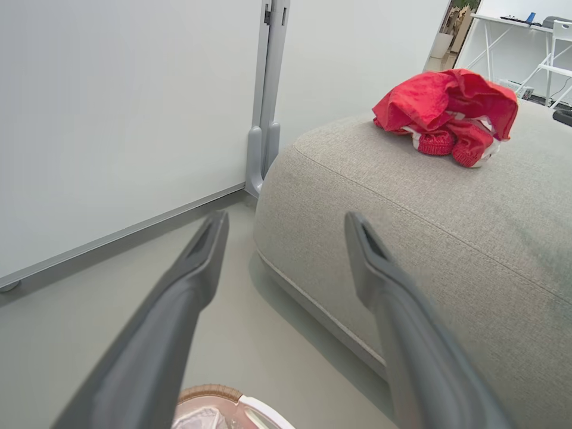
Operator: check: width of the red garment < 6 centimetres?
a) No b) Yes
Robot: a
Operator: Longest visible extent of the red garment?
a) 35 centimetres b) 16 centimetres
Robot: b
